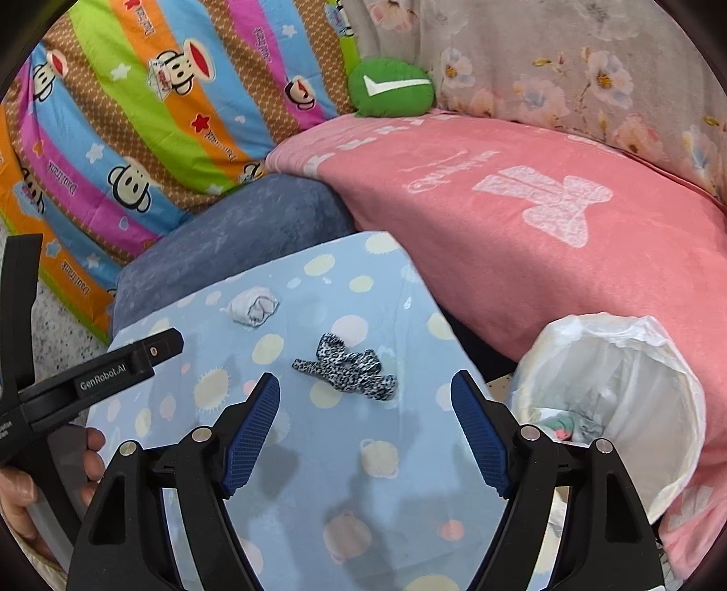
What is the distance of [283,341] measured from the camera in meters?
0.339

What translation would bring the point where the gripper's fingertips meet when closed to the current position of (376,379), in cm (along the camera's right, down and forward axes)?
(1.0, 3.6, 14.1)

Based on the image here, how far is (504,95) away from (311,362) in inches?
40.87

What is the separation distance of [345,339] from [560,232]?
323mm

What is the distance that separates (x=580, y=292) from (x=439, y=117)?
0.879 meters

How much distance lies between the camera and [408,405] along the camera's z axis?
253 millimetres

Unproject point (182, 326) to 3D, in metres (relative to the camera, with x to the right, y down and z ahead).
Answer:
(-0.315, 0.036, 0.411)

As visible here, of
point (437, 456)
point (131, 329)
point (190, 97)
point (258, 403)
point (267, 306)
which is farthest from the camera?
point (190, 97)

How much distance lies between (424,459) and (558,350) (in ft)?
0.561

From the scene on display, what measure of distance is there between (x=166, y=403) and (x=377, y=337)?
12.15 inches

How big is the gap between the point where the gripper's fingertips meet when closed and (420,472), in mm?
139

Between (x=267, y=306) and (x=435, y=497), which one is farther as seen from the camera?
(x=267, y=306)

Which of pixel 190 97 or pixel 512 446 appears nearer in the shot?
pixel 512 446

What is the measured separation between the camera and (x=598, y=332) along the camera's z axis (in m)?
0.225

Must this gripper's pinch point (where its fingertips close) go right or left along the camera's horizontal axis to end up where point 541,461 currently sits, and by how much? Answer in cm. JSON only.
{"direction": "right", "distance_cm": 4.8}

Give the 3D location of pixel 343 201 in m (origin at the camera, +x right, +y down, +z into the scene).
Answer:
(-0.060, -0.283, 0.732)

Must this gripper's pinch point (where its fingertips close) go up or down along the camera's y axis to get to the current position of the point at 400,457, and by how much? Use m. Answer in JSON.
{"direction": "down", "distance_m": 0.096}

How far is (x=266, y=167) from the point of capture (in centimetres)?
91.4

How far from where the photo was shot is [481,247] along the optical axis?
0.379 m

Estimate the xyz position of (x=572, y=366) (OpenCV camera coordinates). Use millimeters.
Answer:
(265, 78, 284)

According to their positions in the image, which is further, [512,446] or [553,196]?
[553,196]

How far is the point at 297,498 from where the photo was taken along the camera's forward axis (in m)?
0.207

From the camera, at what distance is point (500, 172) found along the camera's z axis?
1.494ft

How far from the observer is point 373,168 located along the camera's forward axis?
55.4 centimetres

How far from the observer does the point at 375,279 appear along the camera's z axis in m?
0.385

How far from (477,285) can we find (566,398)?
0.239 metres

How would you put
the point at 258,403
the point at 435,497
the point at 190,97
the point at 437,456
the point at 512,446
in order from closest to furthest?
the point at 512,446 < the point at 258,403 < the point at 435,497 < the point at 437,456 < the point at 190,97
